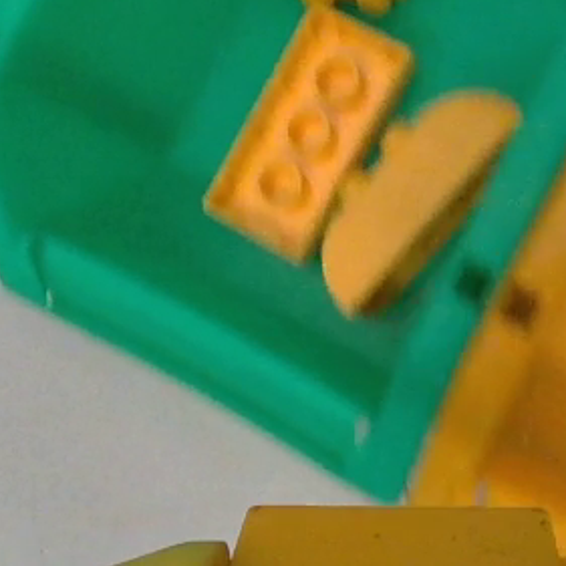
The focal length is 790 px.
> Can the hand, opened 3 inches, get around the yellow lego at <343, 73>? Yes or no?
Yes.
